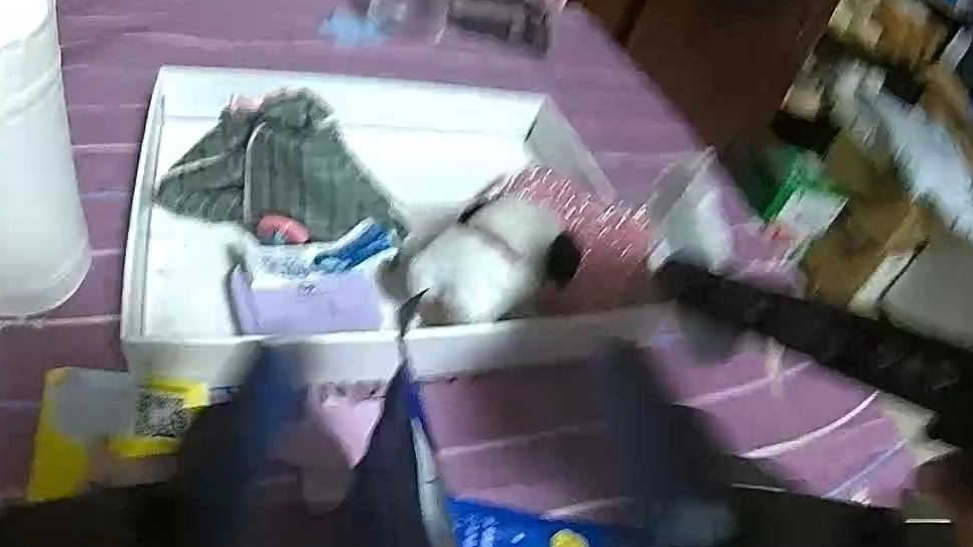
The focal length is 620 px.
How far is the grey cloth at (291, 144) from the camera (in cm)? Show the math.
Physical span ≈ 6.1 cm
Edges: (280, 214), (300, 90)
Apparent span = sqrt((300 - 280)^2 + (214 - 90)^2) = 126 px
Depth = focal length * physical span / apparent span = 620 * 6.1 / 126 = 30.0 cm
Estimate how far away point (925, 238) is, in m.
1.108
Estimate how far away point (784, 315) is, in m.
0.151
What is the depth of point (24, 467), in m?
0.189
